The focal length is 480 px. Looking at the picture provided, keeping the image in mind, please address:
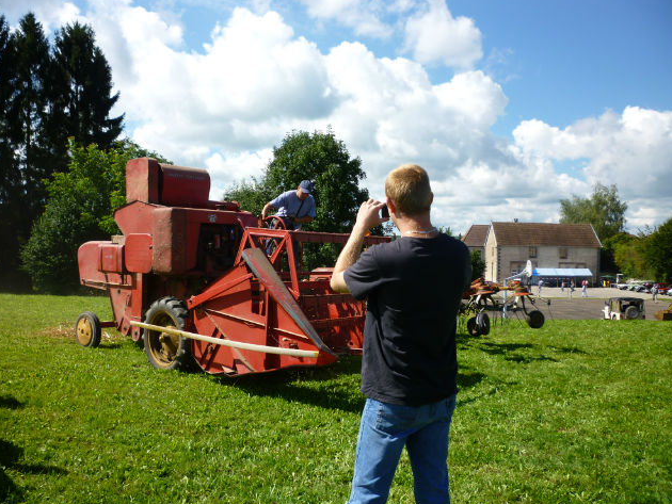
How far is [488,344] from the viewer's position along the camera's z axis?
35.6ft

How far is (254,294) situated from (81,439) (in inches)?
101

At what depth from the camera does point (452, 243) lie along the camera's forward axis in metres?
2.28

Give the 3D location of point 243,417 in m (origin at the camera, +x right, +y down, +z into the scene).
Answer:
(-1.04, 1.86, 5.42)

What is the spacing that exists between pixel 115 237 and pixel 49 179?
3284 cm

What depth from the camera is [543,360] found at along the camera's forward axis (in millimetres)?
9292

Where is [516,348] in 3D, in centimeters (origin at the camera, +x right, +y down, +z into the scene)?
(395, 212, 1053)

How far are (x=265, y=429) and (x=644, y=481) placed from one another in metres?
3.52

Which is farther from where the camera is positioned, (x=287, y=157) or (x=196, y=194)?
(x=287, y=157)

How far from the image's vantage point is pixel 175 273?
740 centimetres

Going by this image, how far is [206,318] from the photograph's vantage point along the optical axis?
21.8ft

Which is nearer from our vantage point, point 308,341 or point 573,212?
point 308,341

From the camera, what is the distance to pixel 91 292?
30.0 meters

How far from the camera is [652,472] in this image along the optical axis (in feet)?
14.2

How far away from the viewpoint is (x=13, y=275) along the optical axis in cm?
3545

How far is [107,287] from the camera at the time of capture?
9.39m

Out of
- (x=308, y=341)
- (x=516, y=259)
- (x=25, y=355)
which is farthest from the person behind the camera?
(x=516, y=259)

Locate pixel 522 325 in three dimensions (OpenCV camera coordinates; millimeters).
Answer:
(5821, 2301, 15086)

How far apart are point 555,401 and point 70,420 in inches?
234

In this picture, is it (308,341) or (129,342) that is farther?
(129,342)

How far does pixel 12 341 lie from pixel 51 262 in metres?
22.0

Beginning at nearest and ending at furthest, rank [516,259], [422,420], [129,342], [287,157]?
[422,420], [129,342], [287,157], [516,259]

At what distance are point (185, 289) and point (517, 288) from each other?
22.5 feet
